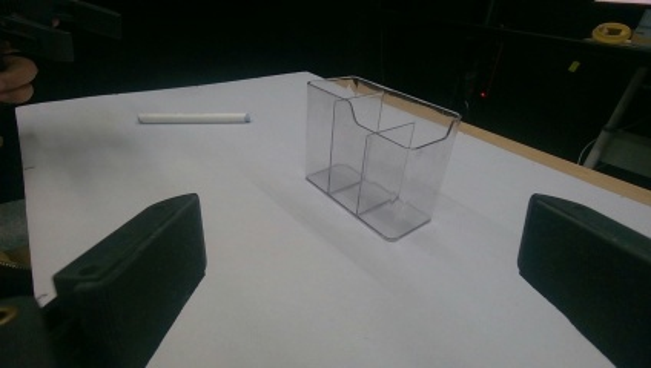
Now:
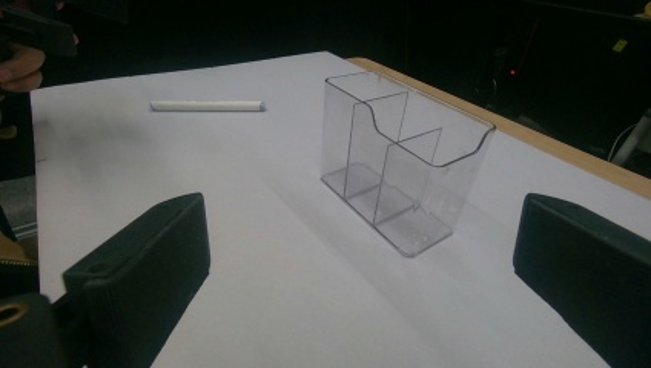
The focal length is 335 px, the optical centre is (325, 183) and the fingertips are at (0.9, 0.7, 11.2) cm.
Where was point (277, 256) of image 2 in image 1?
[267, 247]
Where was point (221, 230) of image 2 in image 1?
[213, 227]
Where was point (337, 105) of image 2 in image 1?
[319, 104]
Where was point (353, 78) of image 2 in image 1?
[334, 81]
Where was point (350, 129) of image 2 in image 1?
[332, 125]
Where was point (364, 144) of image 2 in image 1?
[345, 145]
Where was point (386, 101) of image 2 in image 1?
[364, 100]
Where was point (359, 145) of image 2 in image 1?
[340, 147]
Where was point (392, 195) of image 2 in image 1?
[372, 190]
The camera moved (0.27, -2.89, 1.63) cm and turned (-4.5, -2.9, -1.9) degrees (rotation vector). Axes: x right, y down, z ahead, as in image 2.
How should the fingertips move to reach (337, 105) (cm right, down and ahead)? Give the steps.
Same point in image 1: (319, 104)
Lens distortion: small
Corrected for the turn = (319, 104) rotated by (4.5, 2.9, 1.9) degrees = (339, 76)
Parallax in y = 76 - 105 = -29 px
Pixels from centre = 76 - 183 = -107 px
Depth = (focal length · move down - pixels from centre · move ahead) / parallax = (335 · (-2.89) - (-107) · 1.63) / (-29) = (-968.15 - (-174.41)) / (-29) = -793.74 / (-29) = 27.4 cm
Right of the camera = (x - centre x) · depth / focal length = (337 - 325) · 27.4 / 335 = 1.0 cm
Down from the camera = (y - centre y) · depth / focal length = (105 - 183) · 27.4 / 335 = -6.4 cm
From the fingertips = (right, down, depth) - fingertips = (1.0, -6.4, 27.4) - (0.9, 0.7, 11.2) = (0.1, -7.1, 16.2) cm
Between the fingers? no
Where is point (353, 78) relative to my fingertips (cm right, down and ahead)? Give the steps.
Same point in image 1: (334, 81)
Lens distortion: small
Corrected for the turn = (334, 81) rotated by (4.5, 2.9, 1.9) degrees = (355, 52)
Parallax in y = 52 - 78 = -26 px
Pixels from centre = 52 - 183 = -131 px
Depth = (focal length · move down - pixels from centre · move ahead) / parallax = (335 · (-2.89) - (-131) · 1.63) / (-26) = (-968.15 - (-213.53)) / (-26) = -754.62 / (-26) = 29.0 cm
Right of the camera = (x - centre x) · depth / focal length = (353 - 325) · 29.0 / 335 = 2.4 cm
Down from the camera = (y - centre y) · depth / focal length = (78 - 183) · 29.0 / 335 = -9.1 cm
From the fingertips = (right, down, depth) - fingertips = (2.4, -9.1, 29.0) - (0.9, 0.7, 11.2) = (1.5, -9.8, 17.8) cm
Between the fingers? no
